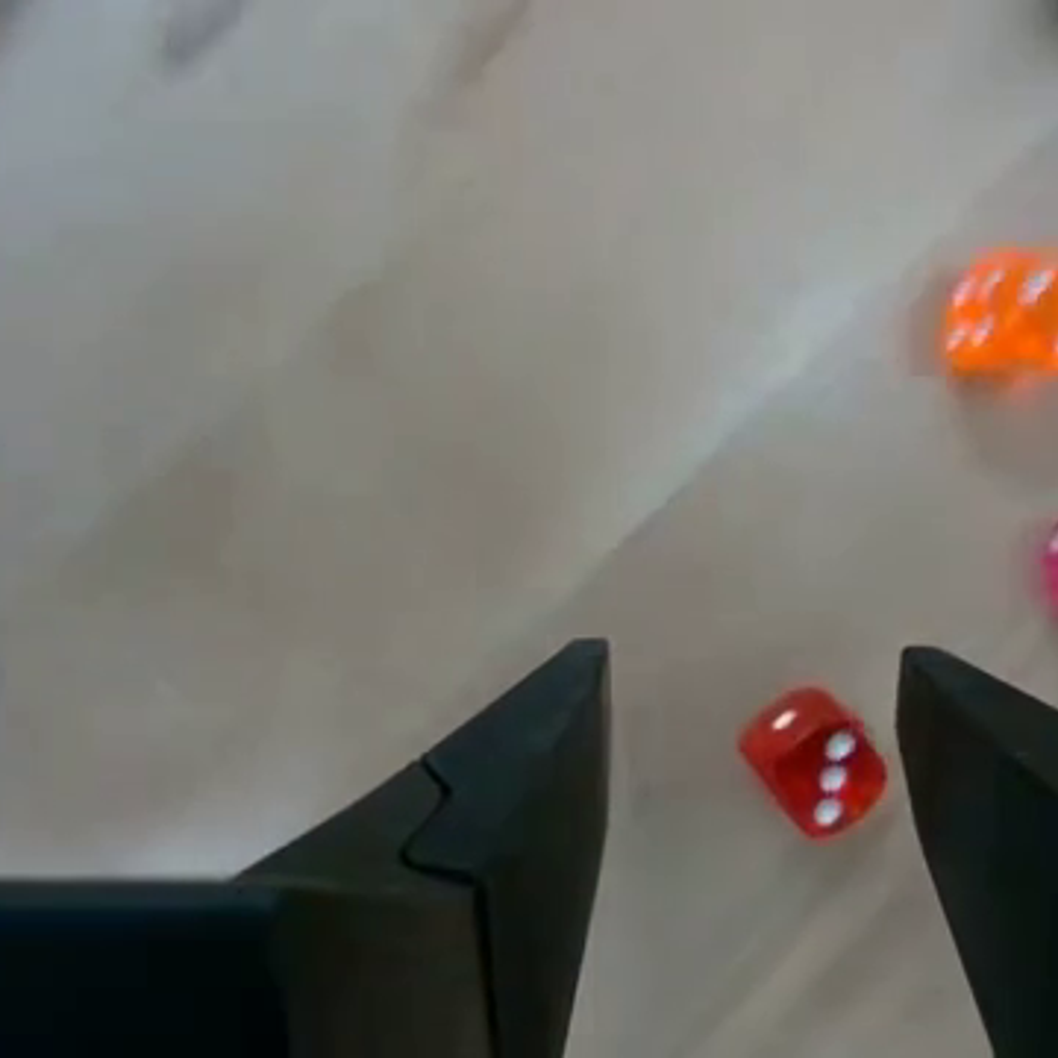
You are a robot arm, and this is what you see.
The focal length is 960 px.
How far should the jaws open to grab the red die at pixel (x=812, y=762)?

About 1.5cm.

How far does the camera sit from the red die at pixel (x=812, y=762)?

About 12.1cm.

